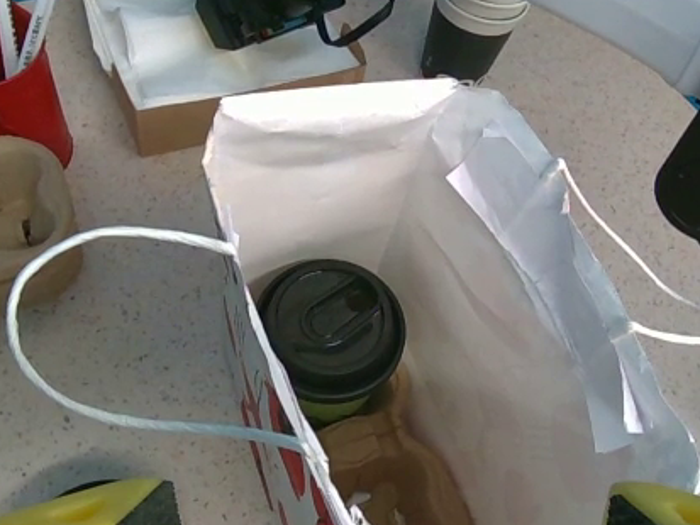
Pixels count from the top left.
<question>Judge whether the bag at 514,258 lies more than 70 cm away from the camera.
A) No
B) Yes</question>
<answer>A</answer>
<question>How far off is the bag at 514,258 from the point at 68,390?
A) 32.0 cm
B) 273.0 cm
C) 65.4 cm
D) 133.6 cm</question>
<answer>A</answer>
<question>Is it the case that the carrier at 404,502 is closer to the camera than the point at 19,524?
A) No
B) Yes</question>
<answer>A</answer>
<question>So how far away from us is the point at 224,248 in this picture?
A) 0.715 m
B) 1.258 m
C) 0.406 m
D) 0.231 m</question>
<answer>D</answer>
